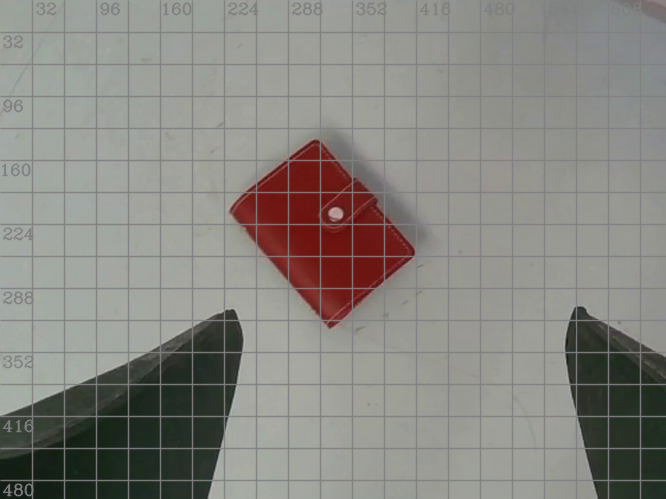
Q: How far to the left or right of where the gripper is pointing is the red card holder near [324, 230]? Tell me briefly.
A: Approximately 0.052 metres to the left.
